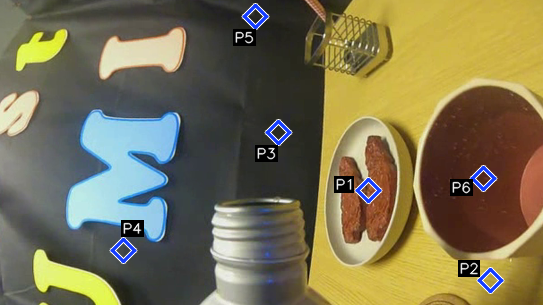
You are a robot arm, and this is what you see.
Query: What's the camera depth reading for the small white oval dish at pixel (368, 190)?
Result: Roughly 12.3 inches from the viewpoint.
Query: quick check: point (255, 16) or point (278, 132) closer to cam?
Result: Point (278, 132) is nearer.
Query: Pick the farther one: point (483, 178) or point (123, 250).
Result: Looks like point (123, 250).
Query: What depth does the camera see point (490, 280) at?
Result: 5.2 inches or so.
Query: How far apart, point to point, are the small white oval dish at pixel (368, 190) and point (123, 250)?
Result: About 21.5 inches apart.
